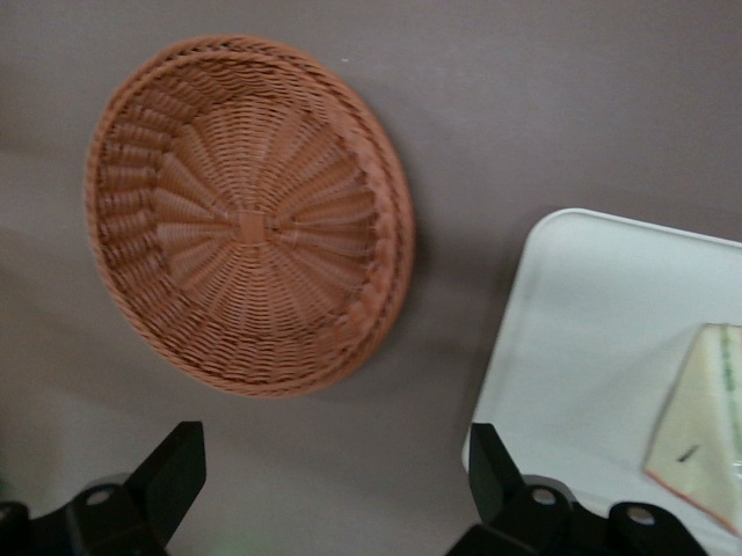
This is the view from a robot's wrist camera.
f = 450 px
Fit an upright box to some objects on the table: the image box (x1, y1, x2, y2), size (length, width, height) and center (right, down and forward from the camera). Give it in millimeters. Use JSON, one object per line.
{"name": "brown wicker basket", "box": [86, 36, 414, 397], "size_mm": [281, 280, 60], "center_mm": [-103, -42, 389]}

